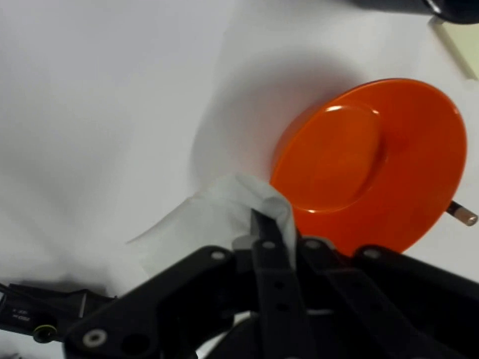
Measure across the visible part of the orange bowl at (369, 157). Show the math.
Real size ~ 14.8 cm
Opposite edges: (335, 98), (419, 237)
Size in the image = sqrt((419 - 335)**2 + (237 - 98)**2) = 162 px
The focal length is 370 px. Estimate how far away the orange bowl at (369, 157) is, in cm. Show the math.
Depth = focal length * real size / size in the image = 370 * 14.8 / 162 = 33.8 cm
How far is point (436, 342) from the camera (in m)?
0.08
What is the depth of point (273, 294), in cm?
9.4
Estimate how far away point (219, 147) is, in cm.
33.5
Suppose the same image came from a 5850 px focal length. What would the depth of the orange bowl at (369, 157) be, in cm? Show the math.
Depth = focal length * real size / size in the image = 5850 * 14.8 / 162 = 534.4 cm
